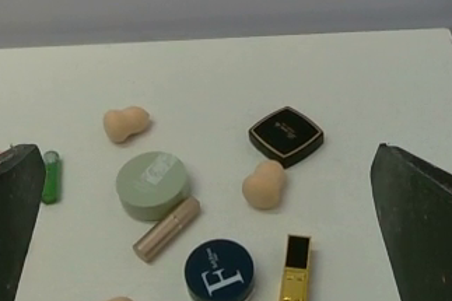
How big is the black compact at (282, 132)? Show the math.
True size ≈ 6.7 cm
Edge pixels: (266, 116), (306, 156)
Apparent size = √((306 - 266)² + (156 - 116)²) = 57 px
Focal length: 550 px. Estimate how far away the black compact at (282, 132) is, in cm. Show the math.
Distance from the camera = focal length × true size / apparent size = 550 × 6.7 / 57 = 64.6 cm
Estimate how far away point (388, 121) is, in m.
0.642
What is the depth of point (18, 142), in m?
0.687
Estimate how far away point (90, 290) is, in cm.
51.9
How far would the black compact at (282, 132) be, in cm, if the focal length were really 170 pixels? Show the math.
Distance from the camera = focal length × true size / apparent size = 170 × 6.7 / 57 = 20.0 cm
